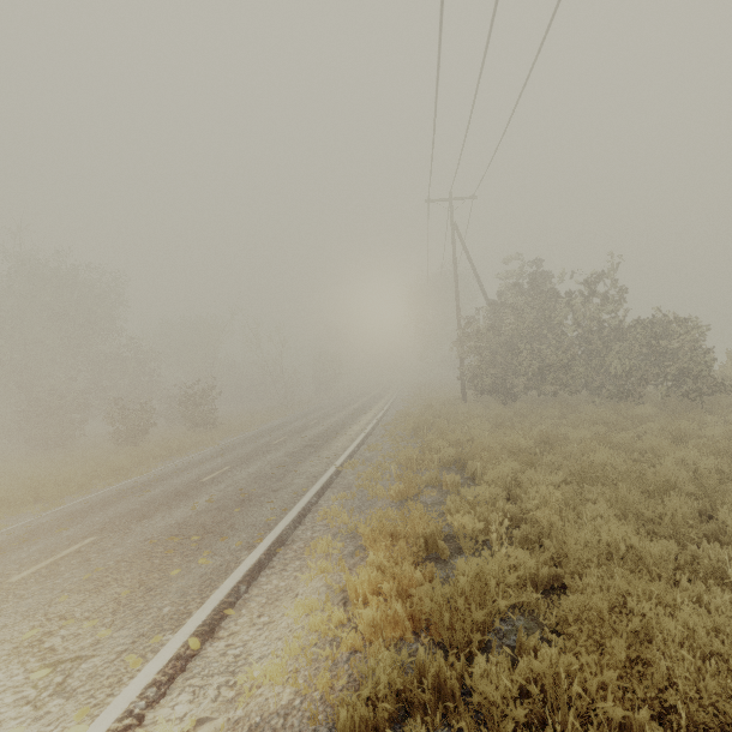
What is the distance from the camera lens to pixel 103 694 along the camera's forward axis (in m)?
3.45

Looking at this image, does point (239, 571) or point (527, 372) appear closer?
point (239, 571)

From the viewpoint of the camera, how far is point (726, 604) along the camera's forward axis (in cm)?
360

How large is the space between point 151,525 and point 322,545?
13.0 ft

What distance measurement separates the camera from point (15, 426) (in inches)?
1097

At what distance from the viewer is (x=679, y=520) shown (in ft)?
16.3

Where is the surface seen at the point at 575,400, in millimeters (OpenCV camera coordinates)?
(8927, 1483, 16210)

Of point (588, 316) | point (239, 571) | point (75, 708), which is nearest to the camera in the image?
point (75, 708)

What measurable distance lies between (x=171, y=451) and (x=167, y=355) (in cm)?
2883

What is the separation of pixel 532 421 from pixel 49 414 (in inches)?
1094

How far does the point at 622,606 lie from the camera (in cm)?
382

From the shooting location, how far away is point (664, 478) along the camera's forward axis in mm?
6003

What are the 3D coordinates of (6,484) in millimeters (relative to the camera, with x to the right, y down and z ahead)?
(-14134, 4681, 15257)

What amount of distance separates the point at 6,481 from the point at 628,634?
21230 mm

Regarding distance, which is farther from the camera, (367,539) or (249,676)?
(367,539)

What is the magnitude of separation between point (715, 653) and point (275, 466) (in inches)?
400

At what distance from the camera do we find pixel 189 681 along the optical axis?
364cm

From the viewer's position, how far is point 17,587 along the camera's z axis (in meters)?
5.62

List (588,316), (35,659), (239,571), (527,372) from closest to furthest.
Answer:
(35,659)
(239,571)
(588,316)
(527,372)

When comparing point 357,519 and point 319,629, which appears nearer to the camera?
point 319,629

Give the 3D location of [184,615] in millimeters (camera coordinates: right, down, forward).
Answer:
(-2141, 2946, 4528)

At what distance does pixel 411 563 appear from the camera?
4.76 meters
